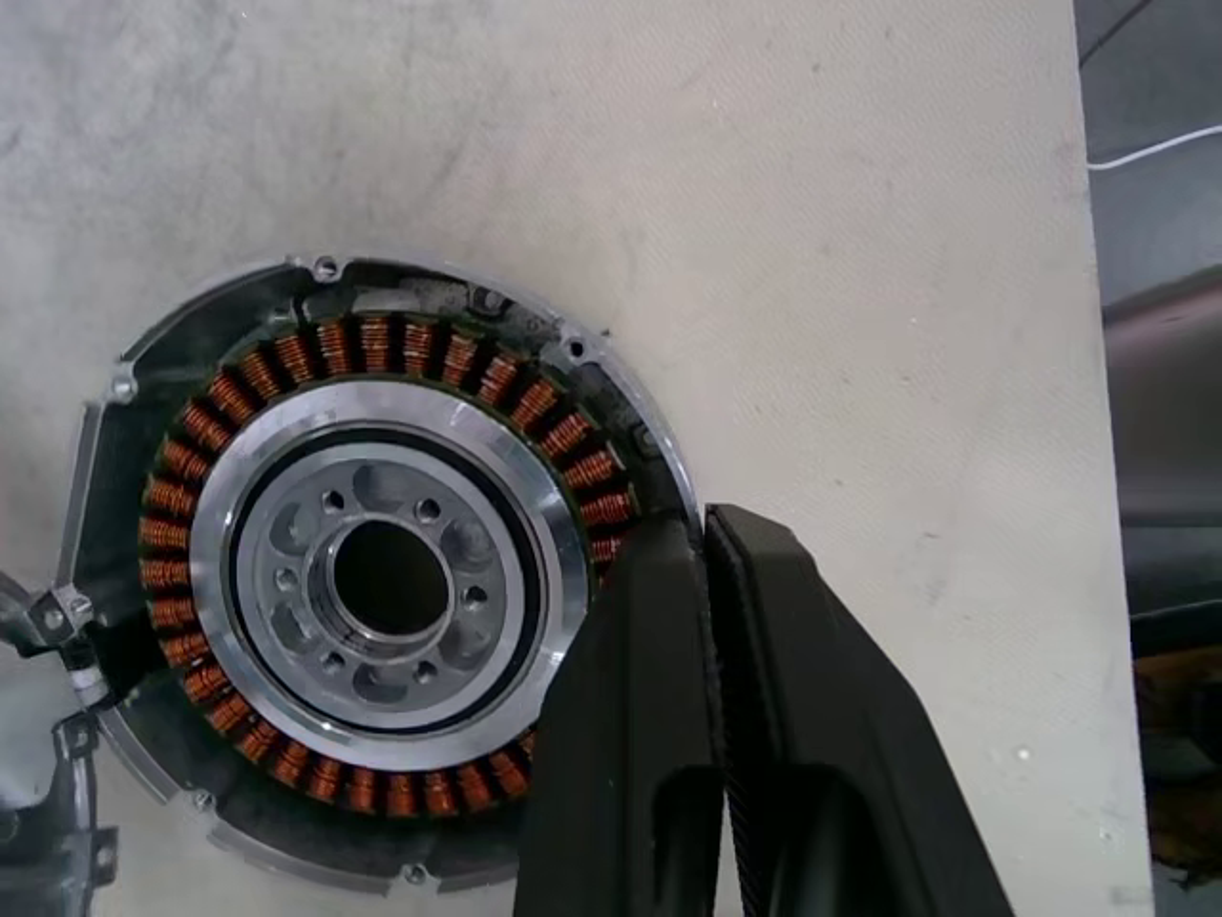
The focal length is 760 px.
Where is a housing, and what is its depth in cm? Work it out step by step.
Pixel: (363, 574)
Edges: (209, 816), (484, 283)
Apparent span = √((484 − 209)² + (816 − 283)²) = 600 px
Real span ≈ 9.2 cm
Depth = focal length × real span / apparent span = 760 × 9.2 / 600 = 11.7 cm
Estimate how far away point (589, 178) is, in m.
0.124
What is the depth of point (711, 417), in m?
0.129
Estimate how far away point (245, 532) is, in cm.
11.0
